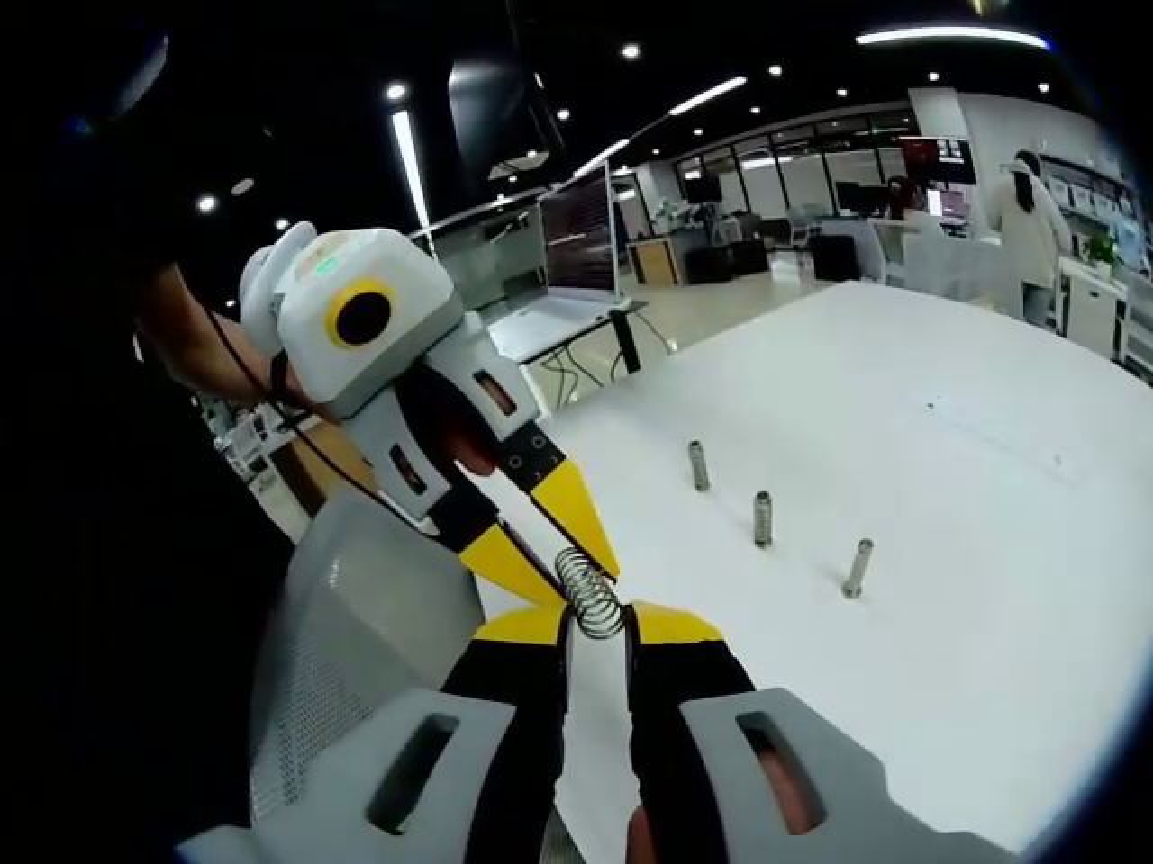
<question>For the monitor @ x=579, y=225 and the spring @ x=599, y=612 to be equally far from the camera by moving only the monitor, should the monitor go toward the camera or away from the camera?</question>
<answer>Toward the camera.</answer>
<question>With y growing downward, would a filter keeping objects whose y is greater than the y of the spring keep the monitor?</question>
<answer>No.</answer>
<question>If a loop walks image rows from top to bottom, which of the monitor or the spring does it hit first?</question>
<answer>The monitor.</answer>
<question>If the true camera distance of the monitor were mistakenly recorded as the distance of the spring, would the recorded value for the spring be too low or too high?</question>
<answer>Too high.</answer>
